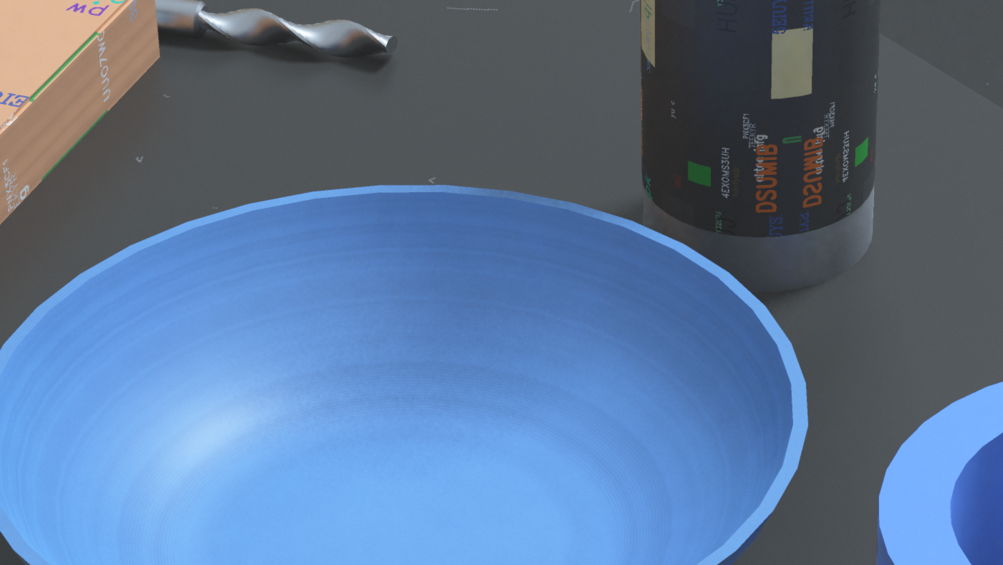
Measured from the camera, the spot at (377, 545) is 78 cm away.
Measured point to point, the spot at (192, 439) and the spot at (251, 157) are 13 cm apart.
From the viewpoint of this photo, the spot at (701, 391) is 79 cm away.
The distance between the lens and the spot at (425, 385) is 82 cm.
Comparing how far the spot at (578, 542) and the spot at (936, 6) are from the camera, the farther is the spot at (936, 6).
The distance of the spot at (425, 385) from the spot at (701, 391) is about 7 cm.
